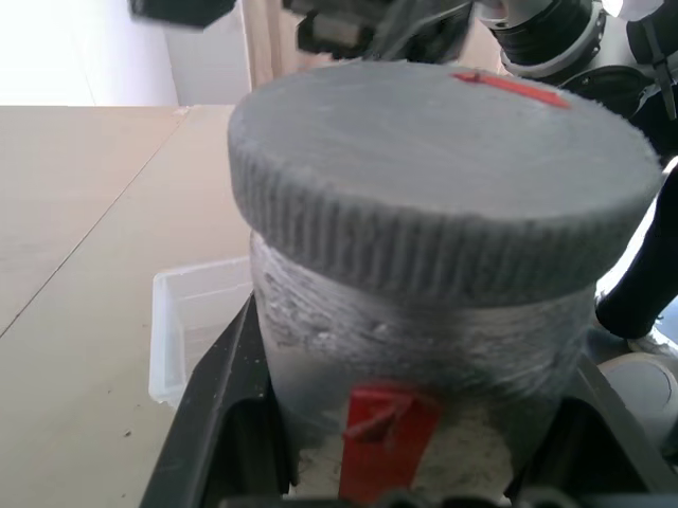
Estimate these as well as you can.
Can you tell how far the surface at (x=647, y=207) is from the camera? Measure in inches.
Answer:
2.0 inches
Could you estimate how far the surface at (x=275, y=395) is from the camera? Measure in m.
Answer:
0.063 metres
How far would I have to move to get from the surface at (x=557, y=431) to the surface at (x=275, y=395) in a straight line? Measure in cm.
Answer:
4.4 centimetres
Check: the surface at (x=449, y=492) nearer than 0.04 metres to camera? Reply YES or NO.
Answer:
NO
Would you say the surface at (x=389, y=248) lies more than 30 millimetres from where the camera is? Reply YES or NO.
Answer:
YES
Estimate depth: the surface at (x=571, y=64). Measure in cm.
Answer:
27.2 centimetres
